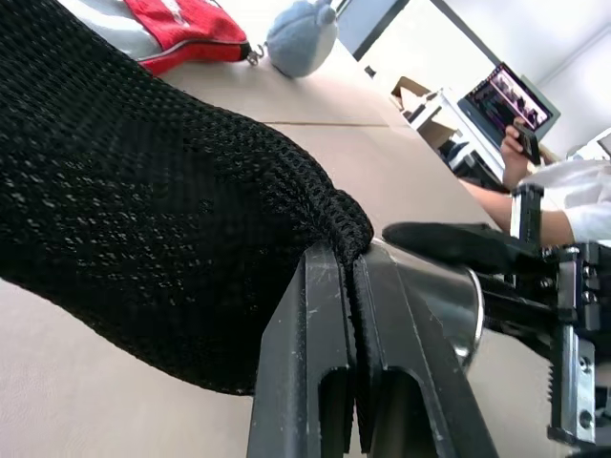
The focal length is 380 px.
the black drawstring pouch at pixel (143, 219) range from camera = 9.5 cm
point (301, 163) depth (from camera) = 10.8 cm
point (198, 58) depth value = 29.2 cm
estimated depth of point (583, 343) = 13.8 cm
point (32, 274) range from camera = 8.8 cm
camera-to-point (324, 50) distance = 37.8 cm
point (160, 179) depth estimate = 10.3 cm
